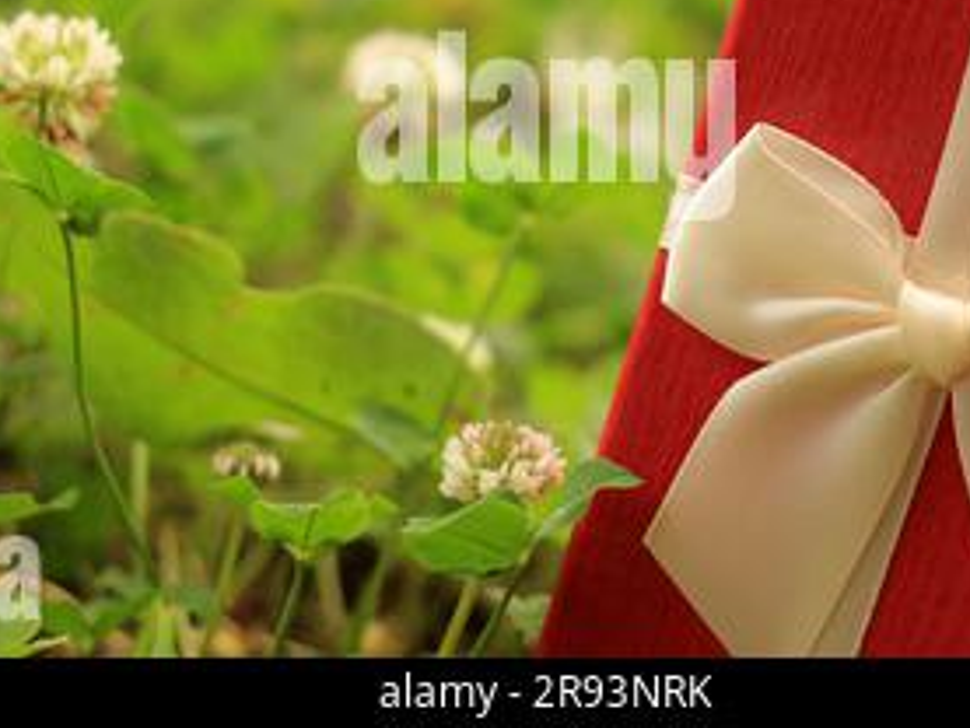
Operator: Jaw opening for the ribbon tail at pixel (789, 491) in mm? No need to be exact. Leave out the unit.
Robot: 27
Operator: From the image, estimate how long the ribbon tail at pixel (789, 491) really is. Report lengths in mm. No need to be exact. Leave out the unit.
Robot: 47
Operator: If I'm looking through this camera, how far away is the white clover flower at pixel (54, 75) in mm? No need to be exact. Leave out the unit.
Robot: 465
Operator: I want to know how far the clover stem at pixel (85, 407) is from the camera. Report lengths in mm. No need to be exact. Leave out the unit.
Robot: 458
